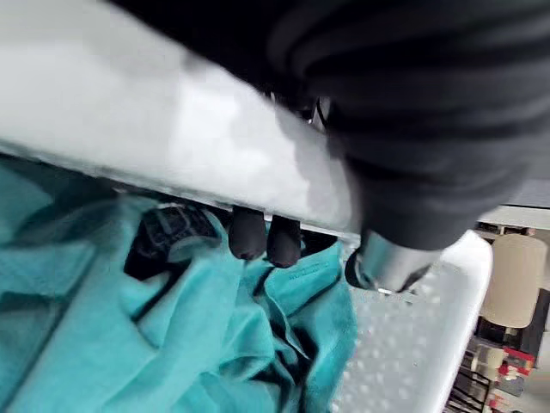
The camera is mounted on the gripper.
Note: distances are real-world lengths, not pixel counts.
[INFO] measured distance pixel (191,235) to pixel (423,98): 4.7 in.
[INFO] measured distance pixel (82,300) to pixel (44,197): 2.0 in.
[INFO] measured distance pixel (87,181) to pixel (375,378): 8.9 in.
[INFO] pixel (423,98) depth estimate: 1.7 in.
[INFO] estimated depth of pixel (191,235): 5.3 in.
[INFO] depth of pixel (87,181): 4.9 in.
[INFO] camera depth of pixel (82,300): 4.0 in.
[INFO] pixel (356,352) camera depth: 8.1 in.
